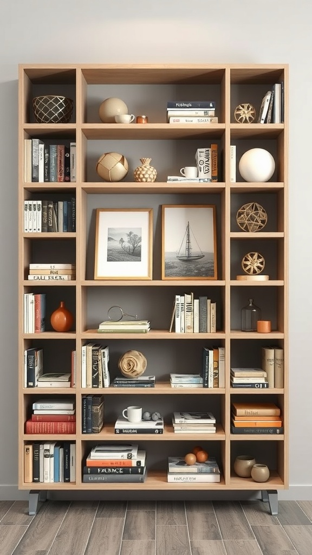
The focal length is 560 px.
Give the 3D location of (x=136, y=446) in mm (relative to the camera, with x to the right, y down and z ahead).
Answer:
(-106, 930, 3086)

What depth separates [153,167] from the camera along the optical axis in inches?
119

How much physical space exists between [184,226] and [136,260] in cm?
33

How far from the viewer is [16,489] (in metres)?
3.17

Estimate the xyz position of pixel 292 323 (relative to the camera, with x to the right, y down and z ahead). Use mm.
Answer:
(770, 259, 3172)

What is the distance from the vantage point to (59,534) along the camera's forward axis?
270cm

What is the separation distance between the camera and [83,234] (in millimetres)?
3000

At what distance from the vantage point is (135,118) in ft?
10.5

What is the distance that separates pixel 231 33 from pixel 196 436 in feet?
7.32

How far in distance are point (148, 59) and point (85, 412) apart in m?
1.98

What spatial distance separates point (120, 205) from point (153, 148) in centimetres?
38

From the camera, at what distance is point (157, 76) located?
10.1ft

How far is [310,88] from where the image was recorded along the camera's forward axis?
3.16 m

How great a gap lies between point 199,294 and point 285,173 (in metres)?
0.82

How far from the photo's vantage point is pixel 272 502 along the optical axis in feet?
9.65

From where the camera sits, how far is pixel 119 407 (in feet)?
10.5

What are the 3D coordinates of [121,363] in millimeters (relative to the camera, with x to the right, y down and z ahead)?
(-182, 458, 2979)

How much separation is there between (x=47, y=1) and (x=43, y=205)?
1.20m
